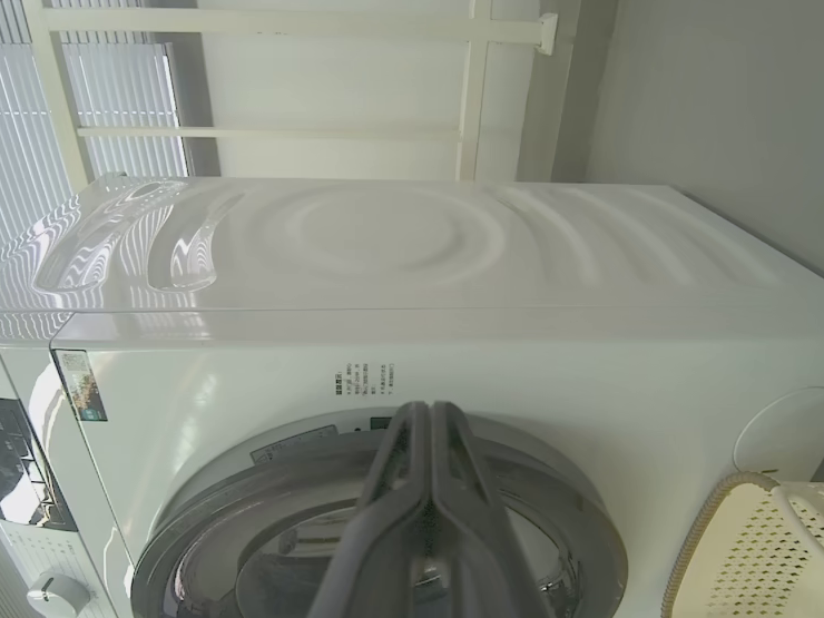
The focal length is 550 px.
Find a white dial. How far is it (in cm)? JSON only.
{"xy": [56, 595], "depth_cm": 59.9}
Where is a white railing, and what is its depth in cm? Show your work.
Location: (477, 27)
Edge pixels: (35, 59), (487, 59)
Span in pixels = 487 − 35 = 452 px
True span ≈ 99.6 cm
Depth = focal length × true span ÷ span in pixels = 550 × 99.6 ÷ 452 = 121.2 cm
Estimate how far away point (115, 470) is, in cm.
50.4
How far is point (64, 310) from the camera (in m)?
0.477
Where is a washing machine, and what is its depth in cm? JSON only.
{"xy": [170, 364], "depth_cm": 43.8}
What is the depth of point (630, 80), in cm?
103.8
